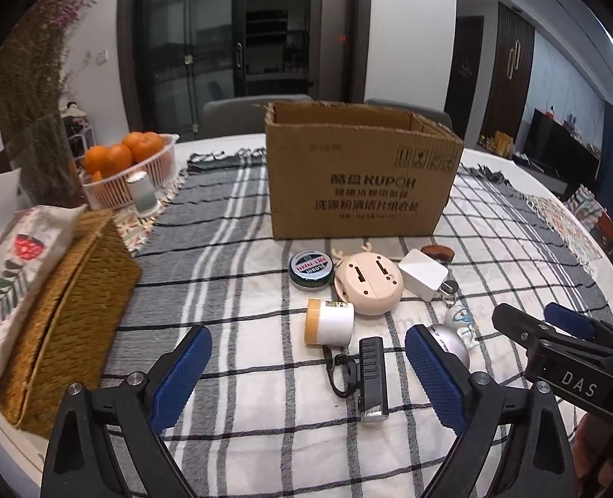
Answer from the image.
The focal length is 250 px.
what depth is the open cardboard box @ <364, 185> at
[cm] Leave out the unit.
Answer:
26.9
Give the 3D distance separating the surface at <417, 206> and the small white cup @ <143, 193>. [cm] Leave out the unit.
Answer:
42.0
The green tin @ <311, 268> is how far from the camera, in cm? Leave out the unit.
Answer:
26.4
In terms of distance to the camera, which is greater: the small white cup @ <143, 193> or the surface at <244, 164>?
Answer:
surface at <244, 164>
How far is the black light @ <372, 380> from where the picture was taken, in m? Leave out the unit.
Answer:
0.168
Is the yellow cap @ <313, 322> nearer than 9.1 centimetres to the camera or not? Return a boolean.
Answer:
False
